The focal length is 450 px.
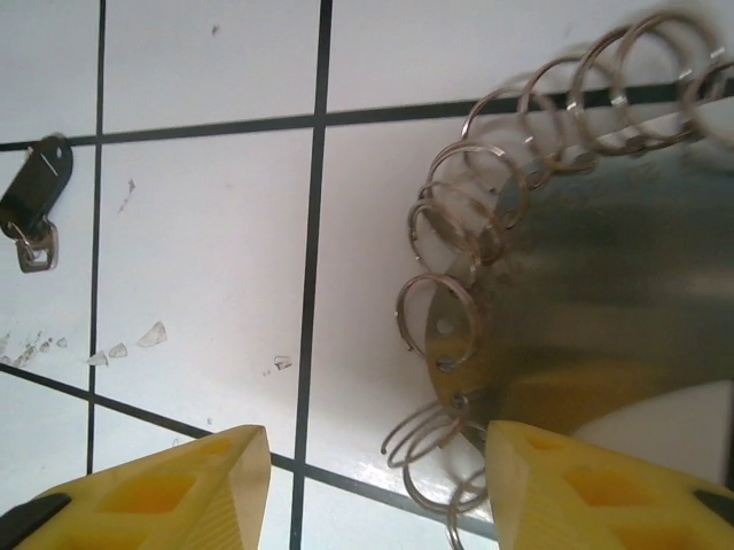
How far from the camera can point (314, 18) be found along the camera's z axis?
12.6 cm

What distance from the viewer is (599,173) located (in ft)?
0.311

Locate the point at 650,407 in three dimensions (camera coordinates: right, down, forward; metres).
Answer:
(0.058, 0.026, 0.092)

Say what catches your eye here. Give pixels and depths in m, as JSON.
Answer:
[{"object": "tiled worktop", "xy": [208, 288], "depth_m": 0.147}]

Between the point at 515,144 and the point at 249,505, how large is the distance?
0.093 metres

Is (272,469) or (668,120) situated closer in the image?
(668,120)

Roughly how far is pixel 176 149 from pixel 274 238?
2.05 inches

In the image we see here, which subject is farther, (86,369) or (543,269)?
(86,369)

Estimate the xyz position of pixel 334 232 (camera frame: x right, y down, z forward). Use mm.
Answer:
(-9, -13, 125)

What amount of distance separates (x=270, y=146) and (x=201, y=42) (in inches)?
1.82

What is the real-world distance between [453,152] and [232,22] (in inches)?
3.37

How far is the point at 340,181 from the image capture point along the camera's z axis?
12.4 cm

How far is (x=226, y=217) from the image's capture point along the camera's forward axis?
143 mm

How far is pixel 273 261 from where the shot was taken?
135mm

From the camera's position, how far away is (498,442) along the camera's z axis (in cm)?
8.6

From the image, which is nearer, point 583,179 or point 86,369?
point 583,179

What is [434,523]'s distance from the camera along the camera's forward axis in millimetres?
113

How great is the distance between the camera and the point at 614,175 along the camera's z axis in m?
0.093
